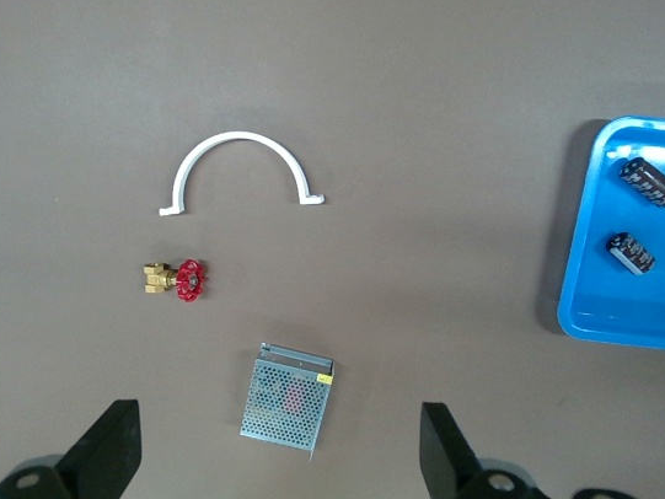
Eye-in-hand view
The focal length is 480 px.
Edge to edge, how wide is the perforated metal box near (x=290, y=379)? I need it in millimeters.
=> ~98 millimeters.
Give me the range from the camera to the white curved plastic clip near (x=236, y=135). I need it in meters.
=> ~0.557 meters.
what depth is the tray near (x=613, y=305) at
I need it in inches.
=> ~23.2 inches.
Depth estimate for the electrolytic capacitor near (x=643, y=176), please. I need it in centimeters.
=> ~53.7 centimeters.
